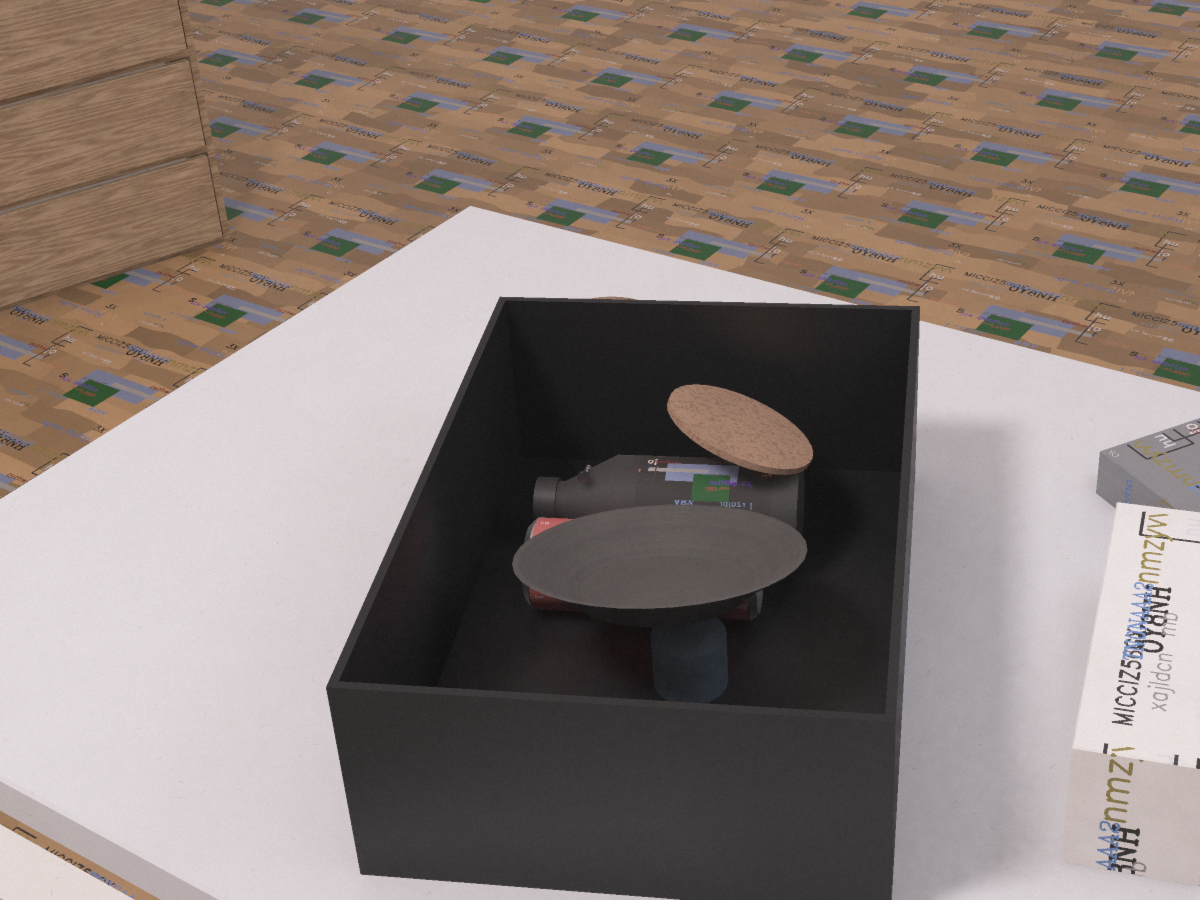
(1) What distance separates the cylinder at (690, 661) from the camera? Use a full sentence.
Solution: The distance between the lens and the cylinder at (690, 661) is 1010 millimeters.
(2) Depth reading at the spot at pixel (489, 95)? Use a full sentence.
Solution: From the lens, the spot at pixel (489, 95) is about 3445 millimeters away.
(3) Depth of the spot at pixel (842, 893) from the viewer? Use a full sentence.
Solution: Measured from the camera, the spot at pixel (842, 893) is 891 millimeters away.
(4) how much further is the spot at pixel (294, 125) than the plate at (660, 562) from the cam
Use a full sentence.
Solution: The depth of the spot at pixel (294, 125) exceeds that of the plate at (660, 562) by 2338 millimeters.
